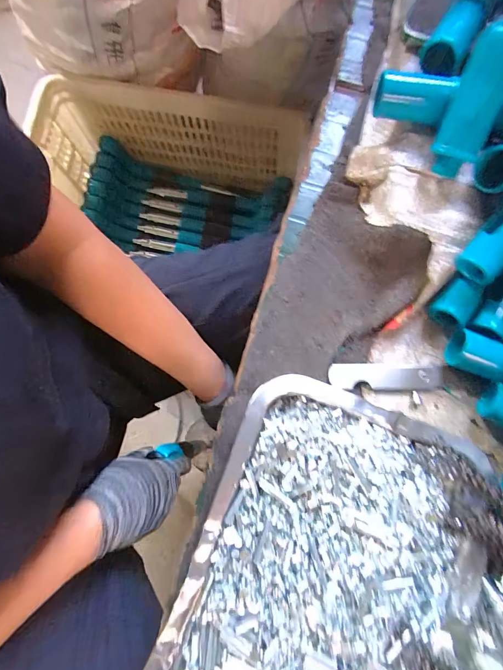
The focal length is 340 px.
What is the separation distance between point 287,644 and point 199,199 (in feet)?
2.755

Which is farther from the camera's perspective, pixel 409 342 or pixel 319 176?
pixel 319 176

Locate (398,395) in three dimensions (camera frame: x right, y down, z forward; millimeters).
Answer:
(118, 49, 264)

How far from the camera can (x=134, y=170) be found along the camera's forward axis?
0.846 m

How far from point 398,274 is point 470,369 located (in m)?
0.095

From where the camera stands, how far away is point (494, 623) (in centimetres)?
20.0

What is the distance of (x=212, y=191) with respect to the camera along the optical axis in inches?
34.24

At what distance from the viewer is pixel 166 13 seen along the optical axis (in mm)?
603

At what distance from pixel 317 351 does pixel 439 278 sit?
0.111m

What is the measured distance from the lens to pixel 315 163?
0.314 m

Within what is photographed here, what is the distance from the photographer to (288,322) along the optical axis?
28.3 cm

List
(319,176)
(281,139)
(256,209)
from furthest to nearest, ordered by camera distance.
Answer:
(256,209)
(281,139)
(319,176)

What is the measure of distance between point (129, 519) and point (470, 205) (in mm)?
432

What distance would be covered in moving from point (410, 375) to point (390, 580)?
0.474ft

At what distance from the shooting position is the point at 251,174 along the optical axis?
85.1 centimetres

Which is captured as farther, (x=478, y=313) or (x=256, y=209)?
(x=256, y=209)

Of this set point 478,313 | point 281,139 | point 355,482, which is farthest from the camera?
point 281,139

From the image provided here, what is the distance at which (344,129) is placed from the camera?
1.057ft

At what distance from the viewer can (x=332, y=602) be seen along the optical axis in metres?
0.207

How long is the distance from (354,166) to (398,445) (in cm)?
23.4

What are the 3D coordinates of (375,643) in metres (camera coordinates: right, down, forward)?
(0.077, 0.189, 0.199)

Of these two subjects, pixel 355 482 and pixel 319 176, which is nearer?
pixel 355 482

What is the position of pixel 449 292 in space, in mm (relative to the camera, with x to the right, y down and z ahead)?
(158, -34, 261)
